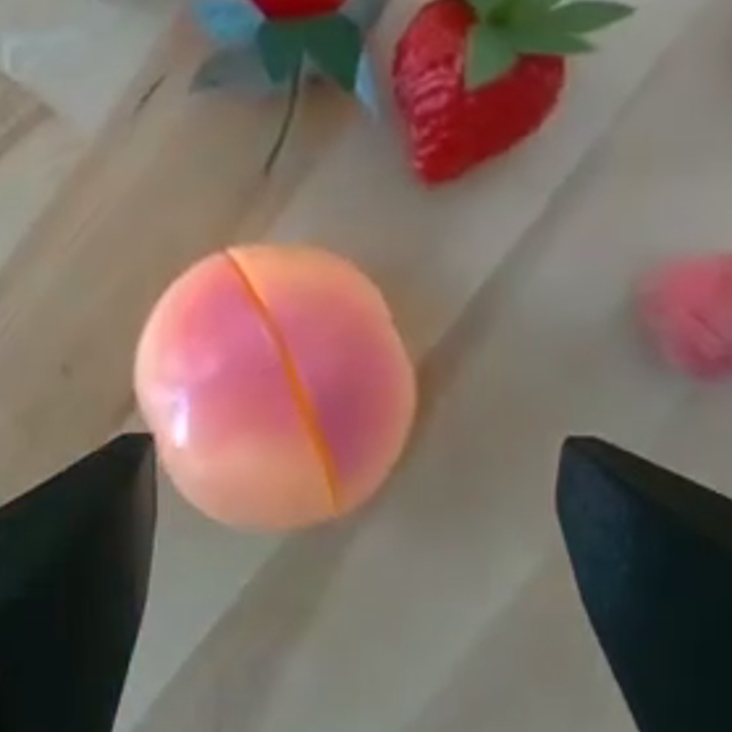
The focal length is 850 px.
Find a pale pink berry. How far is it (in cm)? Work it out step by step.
Pixel: (717, 316)
Endpoints: (710, 254), (719, 377)
Size in pixels = sqrt((719 - 710)^2 + (377 - 254)^2) = 123 px
Physical size ≈ 2.5 cm
Distance from the camera = focal length * physical size / size in pixels = 850 * 2.5 / 123 = 17.3 cm
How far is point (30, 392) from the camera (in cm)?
20.5
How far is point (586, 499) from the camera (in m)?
0.10
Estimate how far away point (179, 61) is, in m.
0.20
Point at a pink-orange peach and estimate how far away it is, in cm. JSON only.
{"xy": [276, 389], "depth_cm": 15.5}
